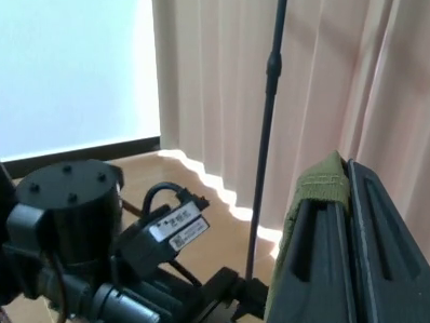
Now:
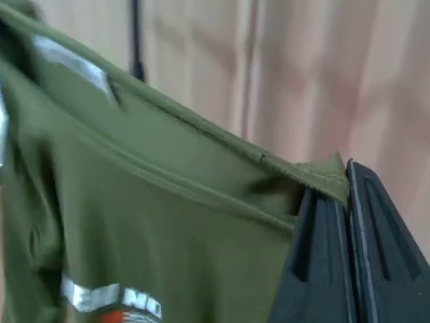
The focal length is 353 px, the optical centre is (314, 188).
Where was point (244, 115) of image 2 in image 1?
[362, 110]
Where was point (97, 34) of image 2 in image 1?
[234, 26]
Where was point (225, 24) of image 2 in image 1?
[356, 19]
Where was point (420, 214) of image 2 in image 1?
out of view
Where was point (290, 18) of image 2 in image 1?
[426, 14]
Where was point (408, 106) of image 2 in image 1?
out of view
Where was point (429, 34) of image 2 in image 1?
out of view
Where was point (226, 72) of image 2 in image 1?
[349, 67]
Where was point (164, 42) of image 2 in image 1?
[293, 35]
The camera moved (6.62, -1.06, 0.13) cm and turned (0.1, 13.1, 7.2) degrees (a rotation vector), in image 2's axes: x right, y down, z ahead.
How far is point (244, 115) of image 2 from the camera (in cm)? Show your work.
Same point in image 1: (362, 110)
Lens distortion: small
Corrected for the turn = (362, 110) rotated by (-0.1, -13.1, -7.2) degrees = (271, 110)
Disparity in x = 271 - 244 = 27 px
Pixels from centre = 271 - 314 = -43 px
Depth = (focal length * move right - pixels from centre * move ahead) / disparity = (353 * 6.62 - (-43) * 0.13) / 27 = (2336.86 - (-5.59)) / 27 = 2342.45 / 27 = 86.8 cm
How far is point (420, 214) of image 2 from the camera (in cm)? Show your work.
Same point in image 1: out of view, so can't triangulate
Depth ~ 81.4 cm
